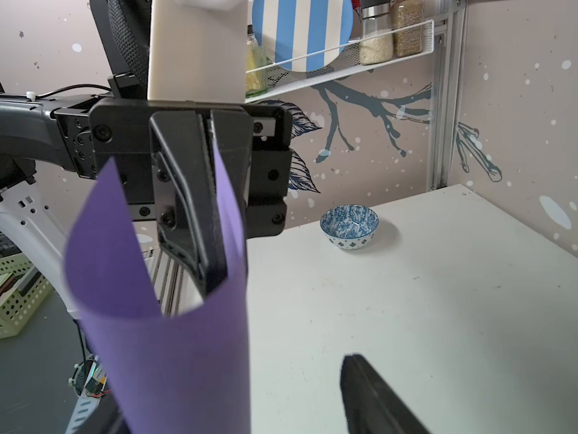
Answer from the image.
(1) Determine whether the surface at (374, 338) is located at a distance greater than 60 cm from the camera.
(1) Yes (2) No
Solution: (2)
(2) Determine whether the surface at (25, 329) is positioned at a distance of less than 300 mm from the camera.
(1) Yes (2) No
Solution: (2)
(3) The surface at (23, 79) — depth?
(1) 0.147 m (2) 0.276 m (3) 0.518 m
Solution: (3)
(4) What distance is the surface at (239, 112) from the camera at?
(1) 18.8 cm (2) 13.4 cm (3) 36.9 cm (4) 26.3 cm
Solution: (2)
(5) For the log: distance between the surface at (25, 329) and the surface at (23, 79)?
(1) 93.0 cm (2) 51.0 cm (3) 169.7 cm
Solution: (2)
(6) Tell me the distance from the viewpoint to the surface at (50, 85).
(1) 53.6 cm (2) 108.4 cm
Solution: (1)
